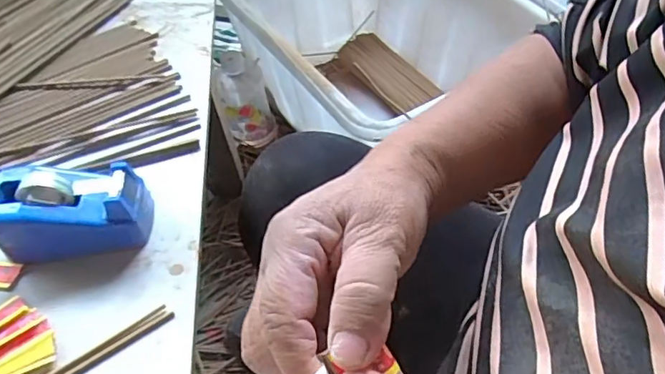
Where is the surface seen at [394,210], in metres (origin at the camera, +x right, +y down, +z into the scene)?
(0.027, 0.010, 0.224)

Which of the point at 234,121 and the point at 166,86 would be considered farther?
the point at 234,121

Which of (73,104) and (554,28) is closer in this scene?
(554,28)

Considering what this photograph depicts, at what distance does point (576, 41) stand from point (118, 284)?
355 mm

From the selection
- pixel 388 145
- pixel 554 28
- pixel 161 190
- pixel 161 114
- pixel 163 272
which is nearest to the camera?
pixel 388 145

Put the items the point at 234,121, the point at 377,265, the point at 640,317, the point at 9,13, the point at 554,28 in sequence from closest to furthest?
the point at 640,317, the point at 377,265, the point at 554,28, the point at 9,13, the point at 234,121

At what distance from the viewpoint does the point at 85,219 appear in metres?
0.401

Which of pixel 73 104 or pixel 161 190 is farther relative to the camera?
pixel 73 104

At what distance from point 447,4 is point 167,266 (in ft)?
2.243

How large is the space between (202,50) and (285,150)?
183mm

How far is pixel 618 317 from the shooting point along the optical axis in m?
0.174

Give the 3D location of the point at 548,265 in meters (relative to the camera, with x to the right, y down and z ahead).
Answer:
(0.086, 0.031, 0.206)

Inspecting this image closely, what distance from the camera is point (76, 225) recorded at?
402 millimetres

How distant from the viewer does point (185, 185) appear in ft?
1.530

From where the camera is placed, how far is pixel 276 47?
752 mm

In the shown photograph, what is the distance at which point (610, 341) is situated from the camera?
0.553ft

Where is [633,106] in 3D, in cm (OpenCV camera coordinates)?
(12.8, -3.4, 21.4)

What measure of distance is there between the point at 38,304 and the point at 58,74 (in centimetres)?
25.0

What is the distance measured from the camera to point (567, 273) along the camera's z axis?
0.199 m

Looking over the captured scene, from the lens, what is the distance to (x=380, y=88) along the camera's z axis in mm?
1075

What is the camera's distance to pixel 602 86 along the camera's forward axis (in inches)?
9.32

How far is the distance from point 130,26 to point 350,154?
31.9 centimetres

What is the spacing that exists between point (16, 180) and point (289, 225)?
11.10 inches
